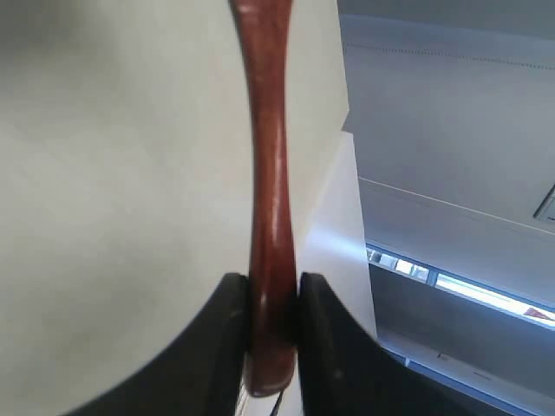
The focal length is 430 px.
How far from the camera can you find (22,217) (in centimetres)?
19.0

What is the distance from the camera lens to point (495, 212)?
138.4cm

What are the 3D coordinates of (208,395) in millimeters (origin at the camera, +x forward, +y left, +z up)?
(63, 10, -30)

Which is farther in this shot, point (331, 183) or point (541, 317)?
point (541, 317)

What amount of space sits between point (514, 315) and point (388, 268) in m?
0.609

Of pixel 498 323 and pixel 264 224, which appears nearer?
pixel 264 224

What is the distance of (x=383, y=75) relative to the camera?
104.5 centimetres

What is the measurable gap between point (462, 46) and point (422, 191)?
71.2 centimetres

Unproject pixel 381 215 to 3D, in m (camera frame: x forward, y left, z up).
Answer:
(1.752, -0.429, -0.103)

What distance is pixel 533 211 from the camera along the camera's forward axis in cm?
129.4

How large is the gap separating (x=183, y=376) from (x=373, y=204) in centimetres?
168.5

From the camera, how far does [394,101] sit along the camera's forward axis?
1116 millimetres

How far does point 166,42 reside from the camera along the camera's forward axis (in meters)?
0.242

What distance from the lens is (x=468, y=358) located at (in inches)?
111.23

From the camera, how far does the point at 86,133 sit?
8.22 inches

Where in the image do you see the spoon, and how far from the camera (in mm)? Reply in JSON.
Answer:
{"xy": [270, 173], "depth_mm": 102}

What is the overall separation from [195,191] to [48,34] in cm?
14.7

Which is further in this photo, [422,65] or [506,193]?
[506,193]
